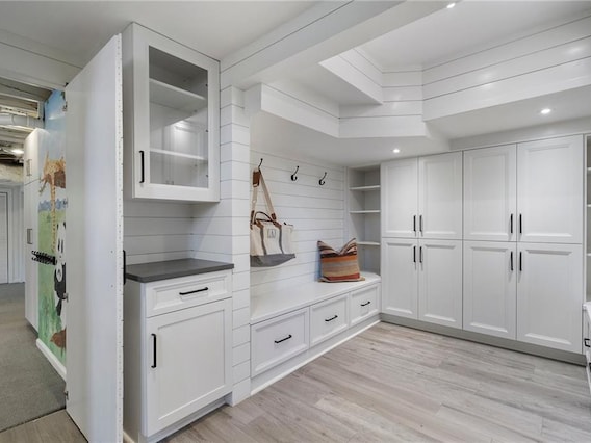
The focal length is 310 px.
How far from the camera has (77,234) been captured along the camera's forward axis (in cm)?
179

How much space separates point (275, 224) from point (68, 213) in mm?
1553

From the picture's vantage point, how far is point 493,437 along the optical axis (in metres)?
1.77

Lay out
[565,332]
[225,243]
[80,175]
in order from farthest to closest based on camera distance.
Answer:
[565,332] > [225,243] > [80,175]

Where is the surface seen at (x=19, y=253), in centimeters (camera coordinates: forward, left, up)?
(683, 612, -70)

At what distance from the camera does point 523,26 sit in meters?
2.07

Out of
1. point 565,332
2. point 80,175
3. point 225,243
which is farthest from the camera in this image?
point 565,332

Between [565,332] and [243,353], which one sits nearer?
[243,353]

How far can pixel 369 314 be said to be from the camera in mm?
3555

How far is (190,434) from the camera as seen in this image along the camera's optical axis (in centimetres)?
183

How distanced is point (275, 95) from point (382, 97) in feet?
3.54

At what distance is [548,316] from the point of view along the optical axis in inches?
108

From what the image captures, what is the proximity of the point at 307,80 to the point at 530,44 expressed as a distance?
1.56m

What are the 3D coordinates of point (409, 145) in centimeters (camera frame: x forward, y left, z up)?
(302, -113, 76)

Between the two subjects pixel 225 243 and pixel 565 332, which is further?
pixel 565 332

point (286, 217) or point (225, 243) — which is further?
point (286, 217)

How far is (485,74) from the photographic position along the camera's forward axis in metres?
2.27

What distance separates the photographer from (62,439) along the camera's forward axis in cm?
182

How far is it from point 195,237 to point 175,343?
85cm

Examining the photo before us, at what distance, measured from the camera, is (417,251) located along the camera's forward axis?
137 inches

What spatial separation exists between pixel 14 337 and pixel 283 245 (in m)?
3.19

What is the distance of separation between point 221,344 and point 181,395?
349 mm

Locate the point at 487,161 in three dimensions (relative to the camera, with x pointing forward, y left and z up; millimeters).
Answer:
(3032, -1923, 599)
